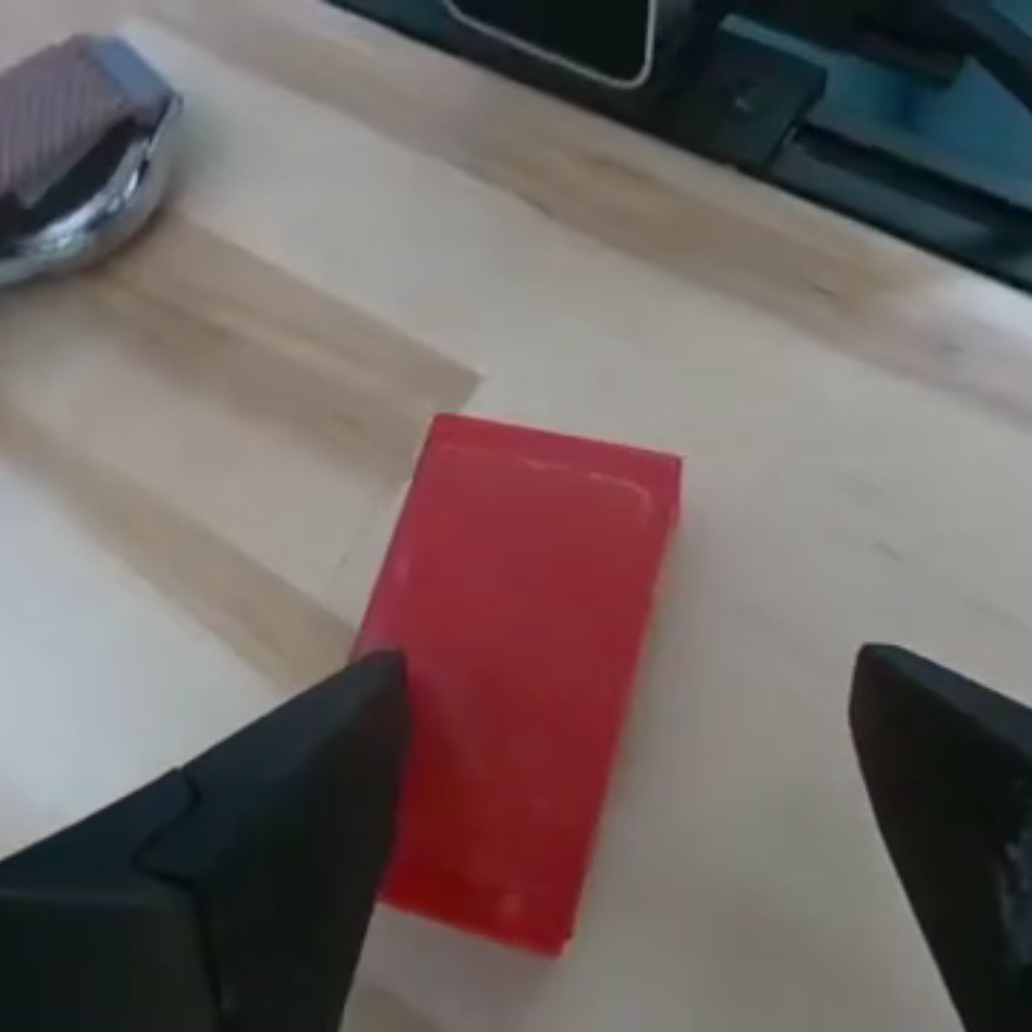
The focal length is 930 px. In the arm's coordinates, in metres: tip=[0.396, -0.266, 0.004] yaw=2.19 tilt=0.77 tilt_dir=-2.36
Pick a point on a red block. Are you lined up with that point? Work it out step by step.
Red block: at (526, 675)
Where the gripper would land if lowered vertically: (642, 686)
Gap right in the image ≈ -0.013 m
Gap up in the image ≈ 0.002 m
Image right, in the arm's axes = (cos(yaw), sin(yaw)) = (cos(2.19), sin(2.19)) = (-0.580, 0.814)
Image up, in the arm's axes = (-sin(yaw), cos(yaw)) = (-0.814, -0.580)
Move = gap right × image right + gap up × image up = -0.013 × (-0.580, 0.814) + 0.002 × (-0.814, -0.580) = (0.006, -0.012) m
Goal = tip + move = (0.396, -0.266) + (0.006, -0.012) = (0.402, -0.278) m
Length of the move = √(0.006² + (-0.012)²) = 0.013 m
Lined up (within 0.02 m)? 0.013 < 0.02, so yes
